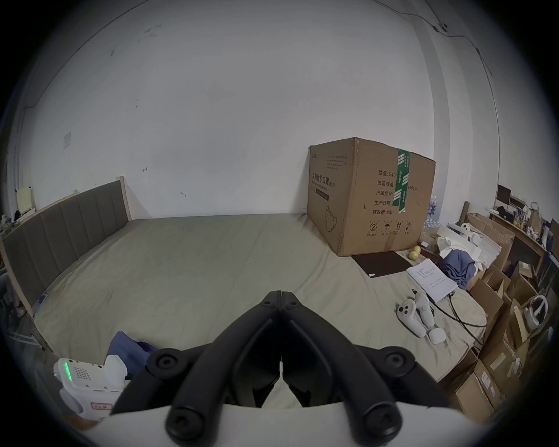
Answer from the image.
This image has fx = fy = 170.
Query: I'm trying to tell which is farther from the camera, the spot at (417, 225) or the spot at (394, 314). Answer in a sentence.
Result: When the spot at (417, 225) and the spot at (394, 314) are compared by camera distance, the farther is the spot at (417, 225).
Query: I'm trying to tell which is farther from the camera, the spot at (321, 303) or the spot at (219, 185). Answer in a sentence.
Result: When the spot at (321, 303) and the spot at (219, 185) are compared by camera distance, the farther is the spot at (219, 185).
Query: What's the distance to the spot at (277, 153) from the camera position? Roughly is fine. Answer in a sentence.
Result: The spot at (277, 153) appears at a camera distance of 108 cm.
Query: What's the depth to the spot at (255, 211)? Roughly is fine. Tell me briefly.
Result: The spot at (255, 211) is at a depth of 121 cm.
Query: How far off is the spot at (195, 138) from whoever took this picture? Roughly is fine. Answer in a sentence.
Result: In camera coordinates, the spot at (195, 138) has a depth of 96 cm.
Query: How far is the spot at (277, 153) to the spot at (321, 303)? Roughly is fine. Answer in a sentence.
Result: A string stretched from the spot at (277, 153) to the spot at (321, 303) would measure 97 cm.
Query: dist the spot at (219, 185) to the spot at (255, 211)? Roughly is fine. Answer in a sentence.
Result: Measured in 3D, the distance from the spot at (219, 185) to the spot at (255, 211) is 32 cm.
